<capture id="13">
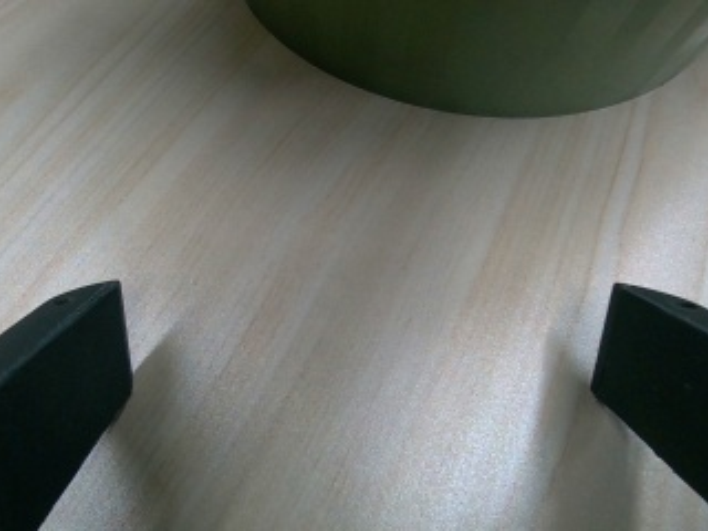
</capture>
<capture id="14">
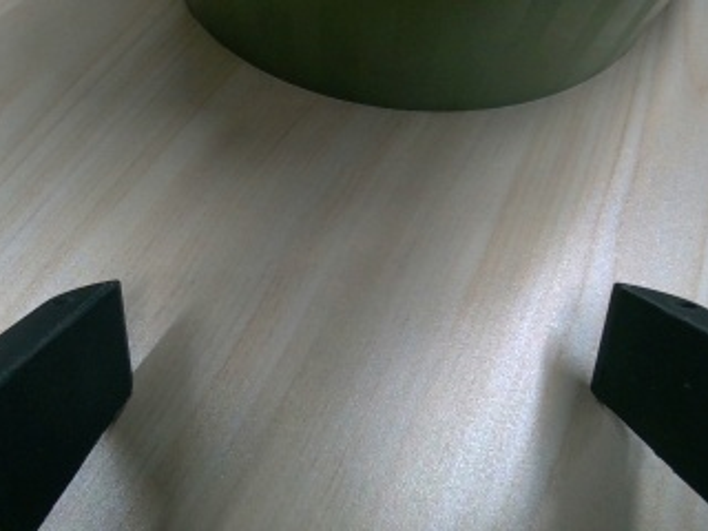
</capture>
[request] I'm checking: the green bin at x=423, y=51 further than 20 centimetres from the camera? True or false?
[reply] false
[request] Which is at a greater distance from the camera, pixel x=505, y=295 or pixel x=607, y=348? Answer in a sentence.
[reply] Of the pair pixel x=505, y=295 and pixel x=607, y=348, the one farther out is pixel x=505, y=295.
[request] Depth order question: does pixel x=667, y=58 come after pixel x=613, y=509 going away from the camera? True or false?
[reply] true
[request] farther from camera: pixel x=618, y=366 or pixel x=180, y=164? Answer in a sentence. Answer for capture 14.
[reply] Of pixel x=618, y=366 and pixel x=180, y=164, the one sitting further away is pixel x=180, y=164.
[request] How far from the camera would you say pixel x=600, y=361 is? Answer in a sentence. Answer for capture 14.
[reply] The depth of pixel x=600, y=361 is 9.5 centimetres.
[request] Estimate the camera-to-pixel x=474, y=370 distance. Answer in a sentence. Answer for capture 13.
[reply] The estimated depth of pixel x=474, y=370 from the camera is 10.3 centimetres.
